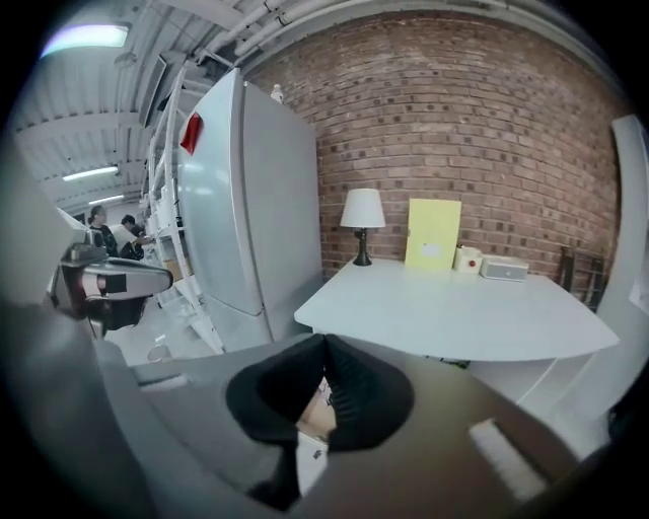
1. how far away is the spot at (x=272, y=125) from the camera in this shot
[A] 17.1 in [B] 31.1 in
A
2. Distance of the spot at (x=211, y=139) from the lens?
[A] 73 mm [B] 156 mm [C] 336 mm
C
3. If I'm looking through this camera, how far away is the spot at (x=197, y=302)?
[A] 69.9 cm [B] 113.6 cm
A
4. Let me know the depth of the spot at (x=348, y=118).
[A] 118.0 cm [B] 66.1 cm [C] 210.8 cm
B
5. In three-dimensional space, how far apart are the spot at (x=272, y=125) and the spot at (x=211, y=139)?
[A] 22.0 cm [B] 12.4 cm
A
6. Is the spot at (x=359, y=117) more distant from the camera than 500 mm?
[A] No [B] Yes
B
